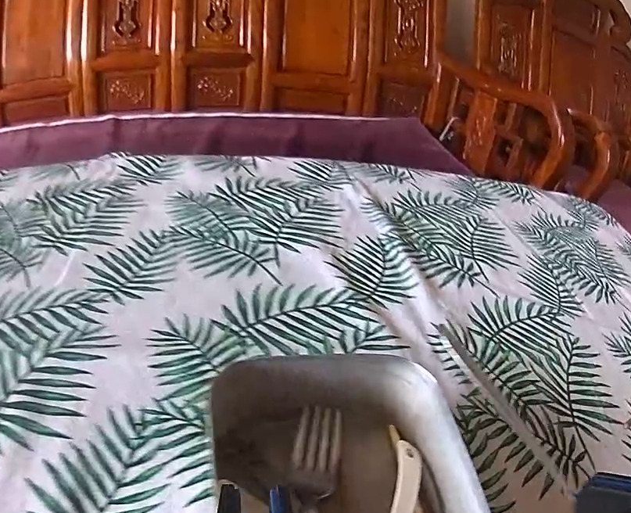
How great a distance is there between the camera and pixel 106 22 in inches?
40.36

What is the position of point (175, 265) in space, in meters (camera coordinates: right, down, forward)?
(-0.115, 0.005, 0.389)

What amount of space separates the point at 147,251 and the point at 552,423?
0.356m

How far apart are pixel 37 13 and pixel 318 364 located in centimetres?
121.5

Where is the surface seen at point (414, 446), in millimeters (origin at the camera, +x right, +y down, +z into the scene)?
(59, 107, 259)

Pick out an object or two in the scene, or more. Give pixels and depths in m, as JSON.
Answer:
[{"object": "round table", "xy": [23, 331], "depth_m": 0.301}, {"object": "steel fork", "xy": [317, 453], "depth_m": 0.250}, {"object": "purple border cloth", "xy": [141, 131], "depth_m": 0.976}, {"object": "white spoon", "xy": [399, 504], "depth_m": 0.209}, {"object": "grey tray", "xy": [444, 426], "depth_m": 0.230}]

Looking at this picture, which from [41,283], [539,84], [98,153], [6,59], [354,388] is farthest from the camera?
[539,84]

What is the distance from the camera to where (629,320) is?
0.460 meters

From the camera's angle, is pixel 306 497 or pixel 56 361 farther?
pixel 56 361

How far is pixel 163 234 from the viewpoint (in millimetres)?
429

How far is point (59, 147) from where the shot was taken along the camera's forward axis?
2.904ft

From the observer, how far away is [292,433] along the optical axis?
0.849 feet

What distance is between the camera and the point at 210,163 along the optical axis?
572 mm

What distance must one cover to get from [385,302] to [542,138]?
26.12 inches

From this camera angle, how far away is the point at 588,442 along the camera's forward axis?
0.299 meters

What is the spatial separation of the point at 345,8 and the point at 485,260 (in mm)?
934

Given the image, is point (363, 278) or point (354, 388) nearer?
point (354, 388)

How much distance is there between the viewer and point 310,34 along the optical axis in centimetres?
115.3
